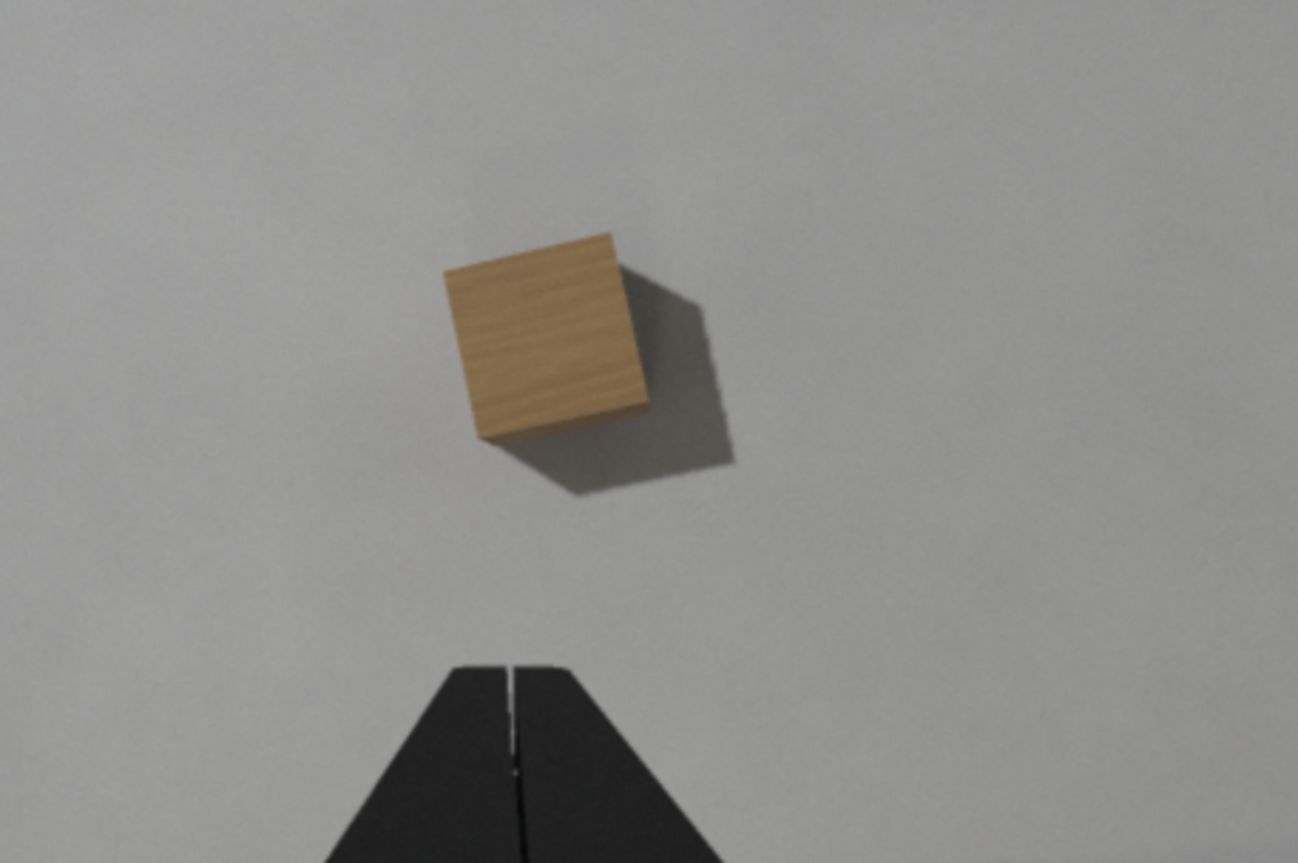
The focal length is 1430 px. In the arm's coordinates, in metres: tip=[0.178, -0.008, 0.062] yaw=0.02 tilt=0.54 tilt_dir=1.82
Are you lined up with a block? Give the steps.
Block: pixel (546, 342)
Spot straight below the gripper: (578, 604)
Gap right in the picture ≈ -0.004 m
Gap up in the picture ≈ 0.048 m
Picture right, in the arm's axes = (cos(yaw), sin(yaw)) = (cos(0.02), sin(0.02)) = (1.000, 0.020)
Picture up, in the arm's axes = (-sin(yaw), cos(yaw)) = (-0.020, 1.000)
Move = gap right * picture right + gap up * picture up = -0.004 * (1.000, 0.020) + 0.048 * (-0.020, 1.000) = (-0.005, 0.048) m
Goal = tip + move = (0.178, -0.008) + (-0.005, 0.048) = (0.173, 0.040) m
Length of the move = sqrt((-0.005)^2 + 0.048^2) = 0.048 m
Lined up (within 0.02 m)? 0.048 >= 0.02, so no
